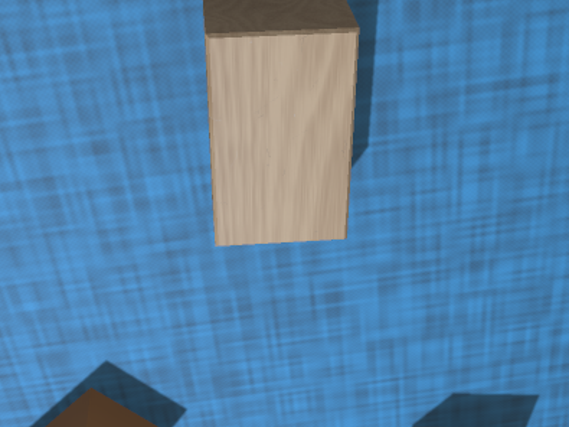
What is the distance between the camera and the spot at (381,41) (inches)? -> 9.5
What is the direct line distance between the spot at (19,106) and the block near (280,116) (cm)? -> 7.7
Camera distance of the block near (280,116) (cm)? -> 22.1
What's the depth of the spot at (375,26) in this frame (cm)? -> 23.8
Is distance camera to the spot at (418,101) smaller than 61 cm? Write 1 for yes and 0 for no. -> 1
